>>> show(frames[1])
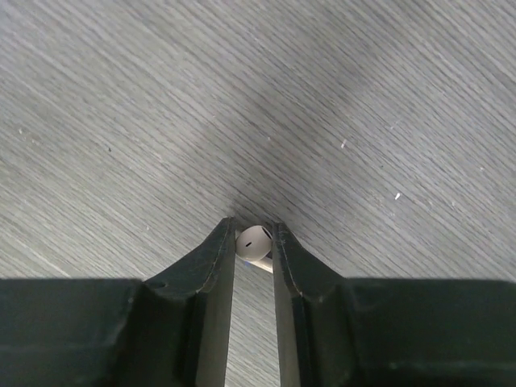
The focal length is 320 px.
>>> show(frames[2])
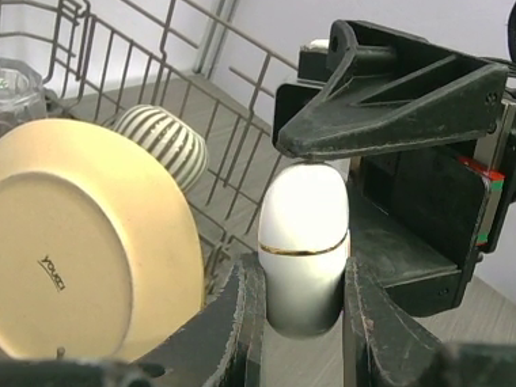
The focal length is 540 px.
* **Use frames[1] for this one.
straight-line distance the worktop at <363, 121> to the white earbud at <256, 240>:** 2.8 inches
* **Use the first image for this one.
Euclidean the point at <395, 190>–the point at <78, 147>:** 5.9 inches
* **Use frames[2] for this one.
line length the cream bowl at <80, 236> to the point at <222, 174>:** 16.6 inches
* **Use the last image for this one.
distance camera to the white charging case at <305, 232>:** 5.0 inches
